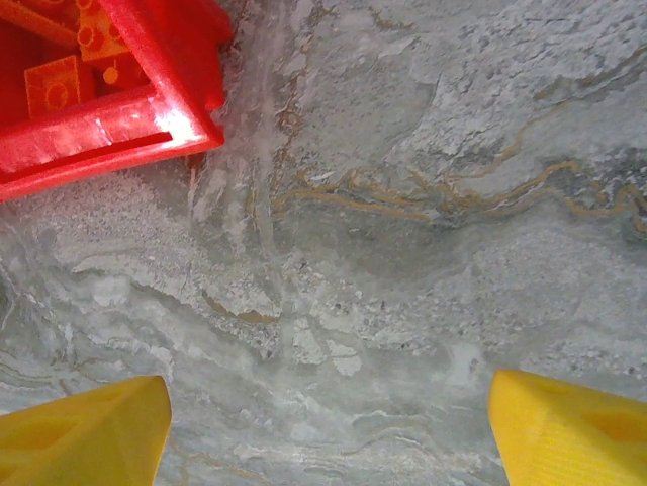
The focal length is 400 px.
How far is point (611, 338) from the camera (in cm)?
13.5
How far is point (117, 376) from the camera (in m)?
0.199
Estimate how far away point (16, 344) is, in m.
0.220
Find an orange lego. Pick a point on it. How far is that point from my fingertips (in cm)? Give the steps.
Where the fingertips would meet: at (329, 393), depth ~ 9.3 cm
Orange lego: at (62, 83), depth ~ 18.3 cm
Forward = object depth - fingertip depth = 18.3 - 9.3 = 9.0 cm
Right of the fingertips ~ -12.4 cm
Down from the fingertips ~ -11.0 cm
Straight-line distance = sqrt(forward**2 + right**2 + down**2) = sqrt(9.0**2 + (-12.4)**2 + (-11.0)**2) = 18.9 cm
